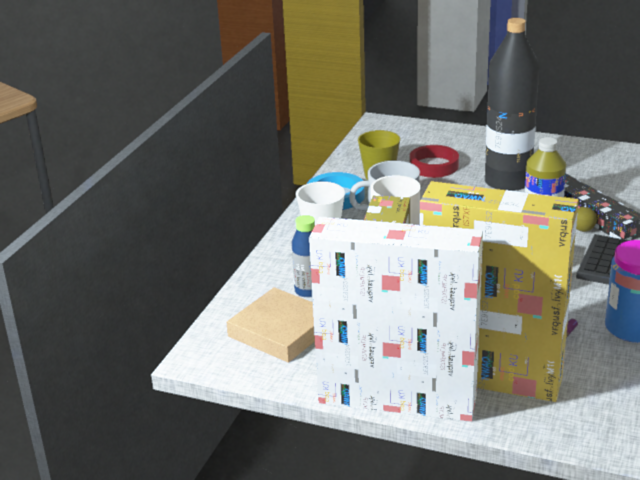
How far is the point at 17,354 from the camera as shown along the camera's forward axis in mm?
1631

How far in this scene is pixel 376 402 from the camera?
146.2 cm

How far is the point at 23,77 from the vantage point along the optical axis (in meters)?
4.341

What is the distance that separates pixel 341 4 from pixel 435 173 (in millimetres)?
1174

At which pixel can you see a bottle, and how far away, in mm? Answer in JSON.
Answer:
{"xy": [546, 170], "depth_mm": 1841}

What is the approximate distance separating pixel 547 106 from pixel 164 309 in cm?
223.5

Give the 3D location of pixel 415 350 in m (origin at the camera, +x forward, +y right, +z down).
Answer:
(1.402, 0.124, 0.144)

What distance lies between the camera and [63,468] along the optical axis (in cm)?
178.7

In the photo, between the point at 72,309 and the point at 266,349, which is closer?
the point at 266,349

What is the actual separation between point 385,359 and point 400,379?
0.119ft

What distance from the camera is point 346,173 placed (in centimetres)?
202.8

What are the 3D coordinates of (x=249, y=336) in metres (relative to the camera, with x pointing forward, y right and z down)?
(1.597, -0.104, 0.143)

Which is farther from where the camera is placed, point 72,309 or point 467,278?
point 72,309

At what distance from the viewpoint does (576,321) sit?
160.8 cm

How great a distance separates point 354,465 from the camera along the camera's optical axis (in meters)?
2.314

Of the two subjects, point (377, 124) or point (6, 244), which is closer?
point (377, 124)

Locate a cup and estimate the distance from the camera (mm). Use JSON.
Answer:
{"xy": [378, 148], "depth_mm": 1994}

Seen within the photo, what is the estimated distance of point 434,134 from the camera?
7.270 feet

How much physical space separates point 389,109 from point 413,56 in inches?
20.97
